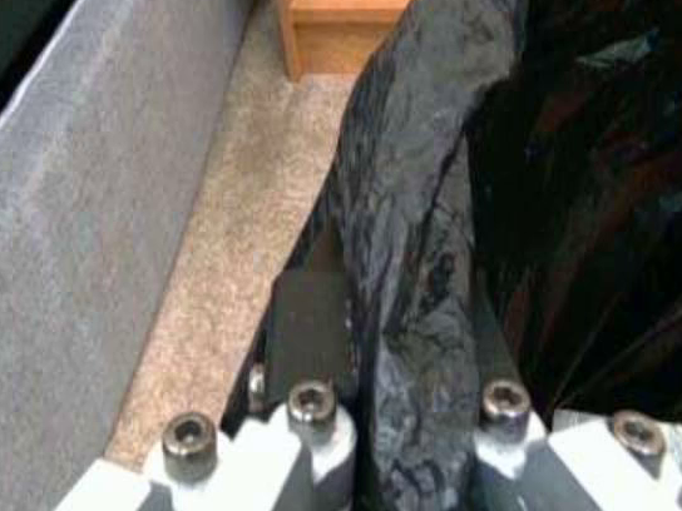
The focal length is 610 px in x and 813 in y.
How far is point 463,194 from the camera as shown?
11.3cm

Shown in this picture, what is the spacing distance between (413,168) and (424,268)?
1.5cm

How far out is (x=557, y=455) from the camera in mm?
82

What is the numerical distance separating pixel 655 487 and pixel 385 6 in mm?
598

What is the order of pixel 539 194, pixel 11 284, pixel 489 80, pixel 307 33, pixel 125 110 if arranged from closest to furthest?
pixel 489 80 < pixel 539 194 < pixel 11 284 < pixel 125 110 < pixel 307 33

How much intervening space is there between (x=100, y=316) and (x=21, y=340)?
0.080 metres

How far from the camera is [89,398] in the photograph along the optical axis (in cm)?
43.6

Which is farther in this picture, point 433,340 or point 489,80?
point 489,80

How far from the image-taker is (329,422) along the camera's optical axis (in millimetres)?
95

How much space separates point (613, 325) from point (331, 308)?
13.7 cm

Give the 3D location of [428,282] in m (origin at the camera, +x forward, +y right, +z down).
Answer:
(0.106, 0.015, 0.003)

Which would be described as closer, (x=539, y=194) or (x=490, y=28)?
(x=490, y=28)

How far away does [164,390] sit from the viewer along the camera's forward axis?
0.489 m

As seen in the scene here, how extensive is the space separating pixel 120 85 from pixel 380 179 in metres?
0.401

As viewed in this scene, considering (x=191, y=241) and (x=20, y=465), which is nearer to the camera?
(x=20, y=465)

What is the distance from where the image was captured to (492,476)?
0.093 meters

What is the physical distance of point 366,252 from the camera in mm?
110

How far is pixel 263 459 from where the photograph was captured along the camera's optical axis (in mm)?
84

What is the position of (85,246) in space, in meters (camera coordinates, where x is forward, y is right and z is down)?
(0.422, -0.180, -0.005)

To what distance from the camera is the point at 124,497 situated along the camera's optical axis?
0.079 meters

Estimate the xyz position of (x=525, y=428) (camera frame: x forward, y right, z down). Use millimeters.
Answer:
(95, 28, 20)

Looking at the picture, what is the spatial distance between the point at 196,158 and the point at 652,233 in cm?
47.7

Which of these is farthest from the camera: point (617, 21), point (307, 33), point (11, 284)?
point (307, 33)
